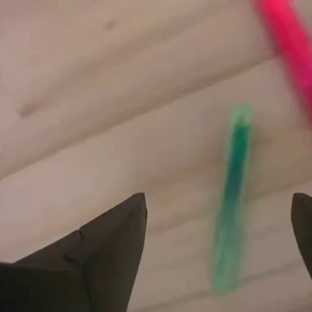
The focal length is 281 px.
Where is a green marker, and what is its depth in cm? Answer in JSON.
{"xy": [233, 195], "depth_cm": 12.8}
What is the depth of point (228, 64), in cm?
12.2
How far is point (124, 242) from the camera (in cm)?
7.9
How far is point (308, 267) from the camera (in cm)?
9.2
